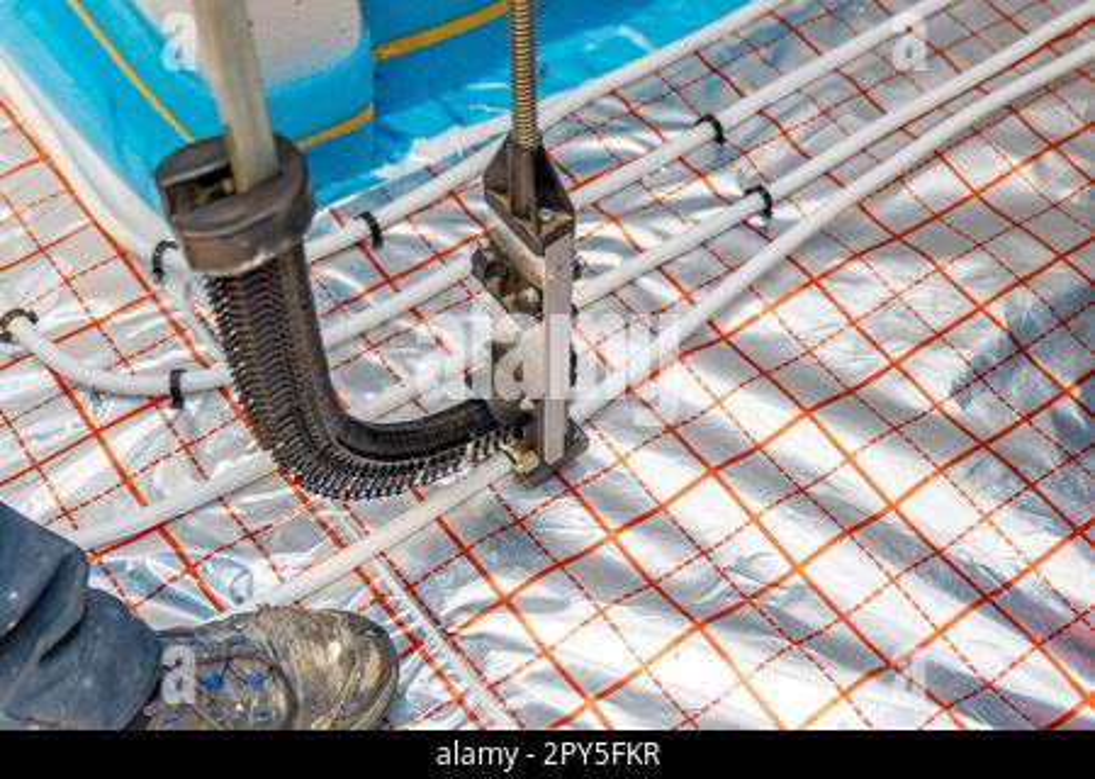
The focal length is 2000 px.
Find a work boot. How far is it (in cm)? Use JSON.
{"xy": [276, 675], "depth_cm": 153.5}
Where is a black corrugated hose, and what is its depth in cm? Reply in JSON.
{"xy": [295, 339], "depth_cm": 139.6}
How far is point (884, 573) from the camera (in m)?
1.647
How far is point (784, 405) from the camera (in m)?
1.749
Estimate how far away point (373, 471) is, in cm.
158.3
